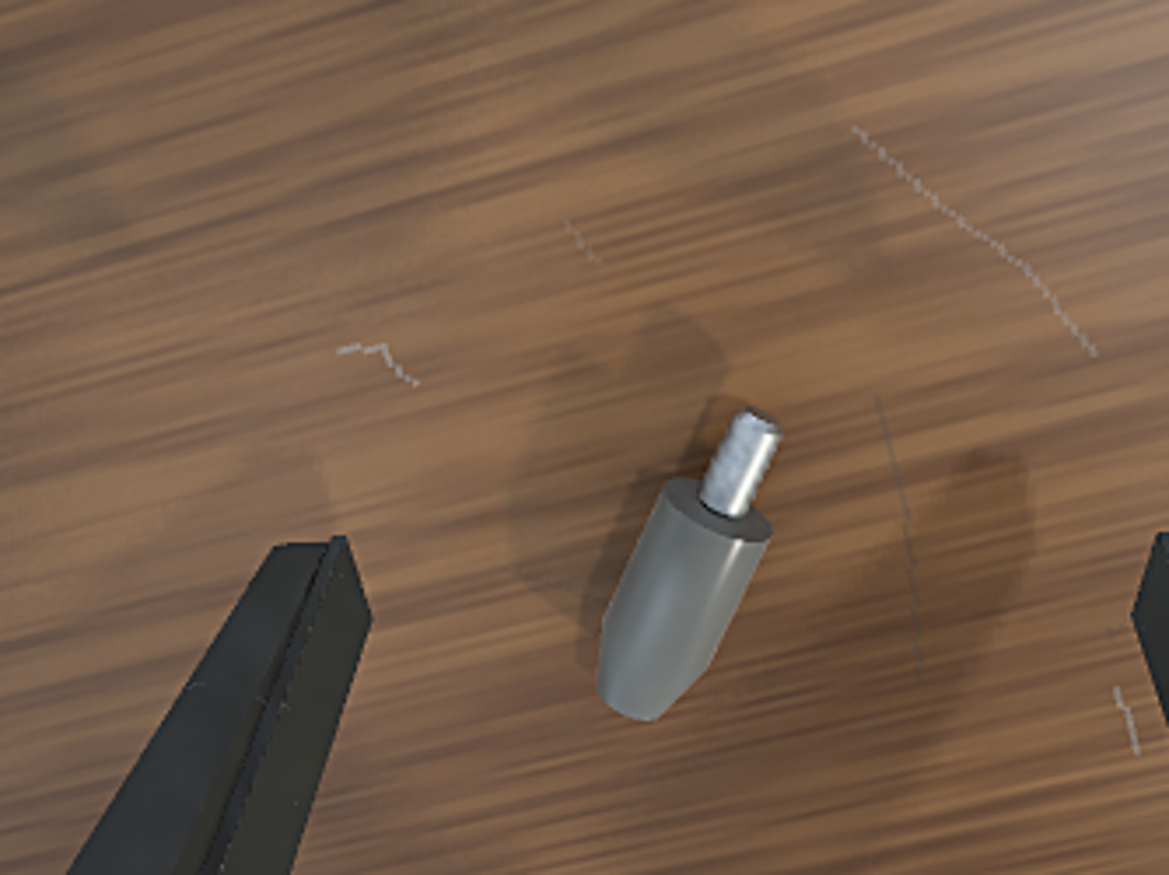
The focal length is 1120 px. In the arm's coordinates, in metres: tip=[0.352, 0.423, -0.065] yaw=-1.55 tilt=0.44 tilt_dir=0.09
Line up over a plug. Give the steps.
Plug: at (687, 575)
Where the gripper would land: (757, 475)
Offset right in the picture ≈ -0.007 m
Offset up in the picture ≈ -0.006 m
Picture right, in the arm's axes = (cos(yaw), sin(yaw)) = (cos(-1.55), sin(-1.55)) = (0.021, -1.000)
Picture up, in the arm's axes = (-sin(yaw), cos(yaw)) = (1.000, 0.021)
Move = offset right × picture right + offset up × picture up = -0.007 × (0.021, -1.000) + (-0.006) × (1.000, 0.021) = (-0.006, 0.007) m
Target = tip + move = (0.352, 0.423) + (-0.006, 0.007) = (0.346, 0.430) m
Distance to move = √((-0.006)² + 0.007²) = 0.009 m
Already lined up (within 0.02 m)? 0.009 < 0.02, so yes
